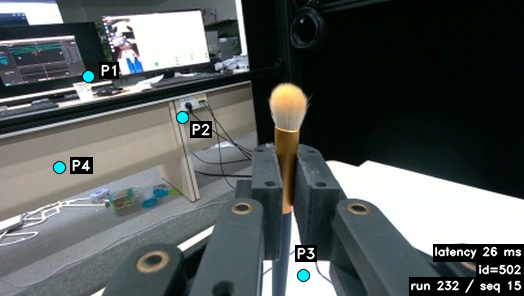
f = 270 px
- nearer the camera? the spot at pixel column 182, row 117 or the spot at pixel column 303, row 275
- the spot at pixel column 303, row 275
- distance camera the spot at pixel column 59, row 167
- about 128 centimetres
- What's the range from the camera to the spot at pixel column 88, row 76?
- about 159 centimetres
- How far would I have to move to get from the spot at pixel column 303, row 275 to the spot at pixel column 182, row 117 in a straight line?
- about 142 centimetres
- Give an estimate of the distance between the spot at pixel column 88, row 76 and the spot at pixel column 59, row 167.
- about 61 centimetres
